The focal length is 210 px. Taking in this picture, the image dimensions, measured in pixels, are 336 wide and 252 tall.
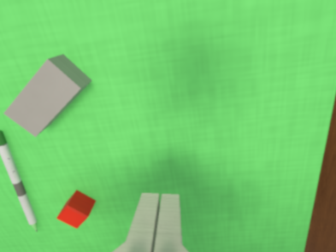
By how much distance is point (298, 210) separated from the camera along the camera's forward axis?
0.222 meters

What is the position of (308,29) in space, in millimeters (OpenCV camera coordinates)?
(98, -67, 144)

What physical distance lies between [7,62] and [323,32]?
23.3 cm

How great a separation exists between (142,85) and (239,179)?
12.9 cm

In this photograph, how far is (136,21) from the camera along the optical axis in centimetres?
14.9

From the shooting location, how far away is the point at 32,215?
237 mm

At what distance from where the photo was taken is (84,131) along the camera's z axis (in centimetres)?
19.2

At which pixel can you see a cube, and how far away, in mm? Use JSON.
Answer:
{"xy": [76, 209], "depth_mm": 207}

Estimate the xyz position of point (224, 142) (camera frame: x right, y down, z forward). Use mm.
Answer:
(51, 15, 189)

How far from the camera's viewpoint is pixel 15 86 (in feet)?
0.579

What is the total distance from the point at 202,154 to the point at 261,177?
6.4cm

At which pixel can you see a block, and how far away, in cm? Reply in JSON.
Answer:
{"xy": [47, 94], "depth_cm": 15.5}

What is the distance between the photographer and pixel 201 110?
6.96 inches

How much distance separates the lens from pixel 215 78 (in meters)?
0.164

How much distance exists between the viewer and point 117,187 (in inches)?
8.67

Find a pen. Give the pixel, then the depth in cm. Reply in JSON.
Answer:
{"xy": [15, 177], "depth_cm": 21.1}
